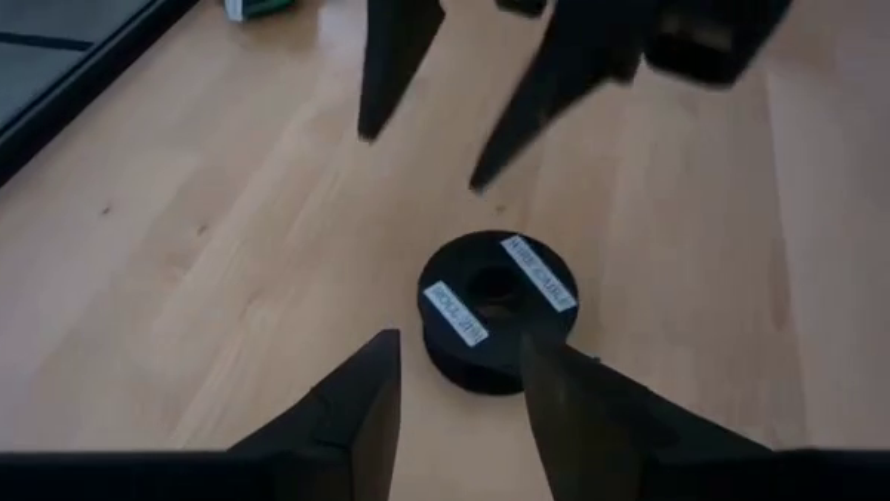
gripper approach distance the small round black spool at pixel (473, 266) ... 100 millimeters
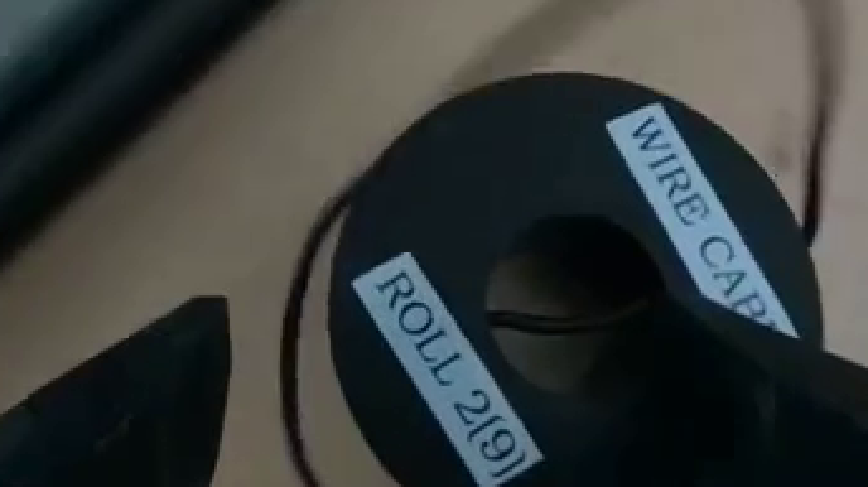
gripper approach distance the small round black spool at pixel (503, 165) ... 7 millimeters
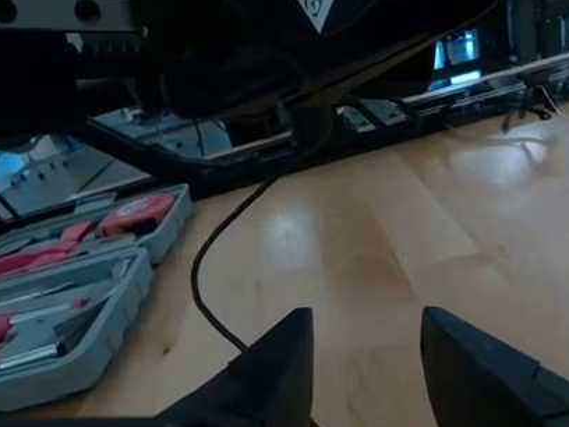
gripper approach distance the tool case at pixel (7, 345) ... 120 millimeters
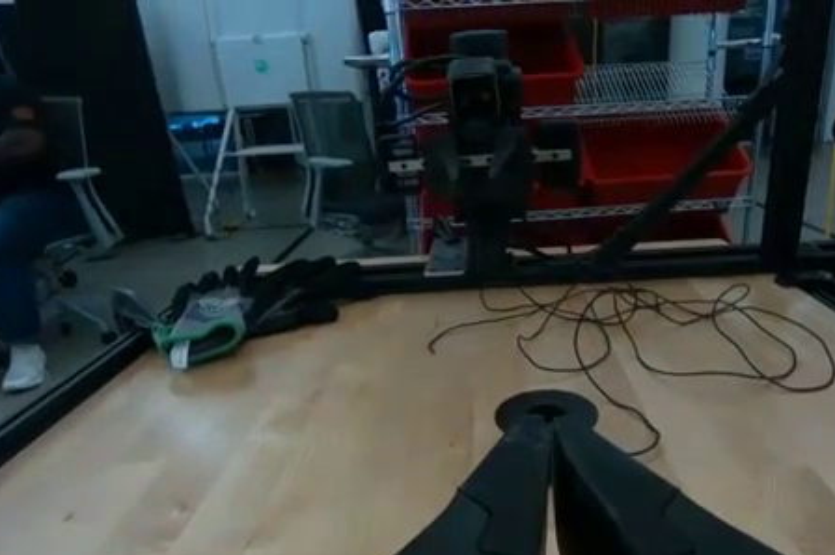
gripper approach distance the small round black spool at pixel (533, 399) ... 295 millimeters
